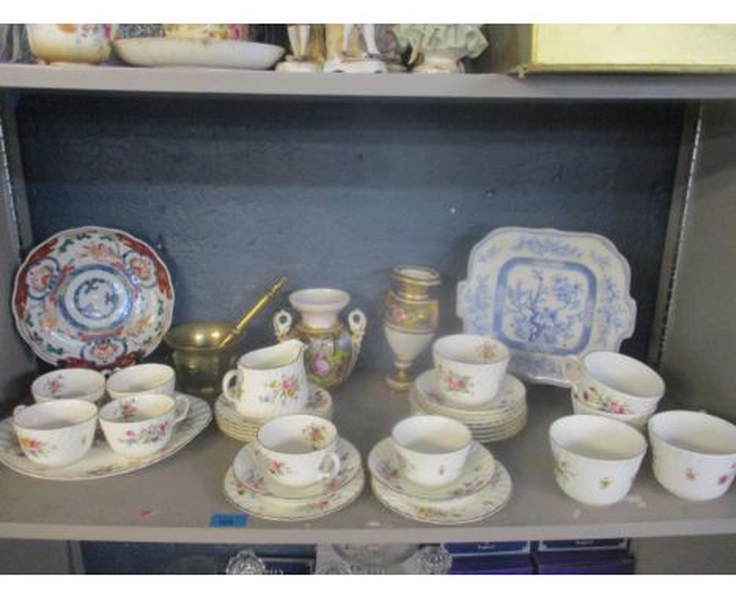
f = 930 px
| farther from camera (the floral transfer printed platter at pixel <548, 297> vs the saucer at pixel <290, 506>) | floral transfer printed platter |
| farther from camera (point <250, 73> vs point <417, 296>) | point <417, 296> |
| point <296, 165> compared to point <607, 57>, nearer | point <607, 57> |
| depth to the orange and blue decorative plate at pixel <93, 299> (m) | 1.171 |
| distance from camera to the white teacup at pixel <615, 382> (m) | 1.107 |
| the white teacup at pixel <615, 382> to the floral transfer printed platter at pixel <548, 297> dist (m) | 0.140 |
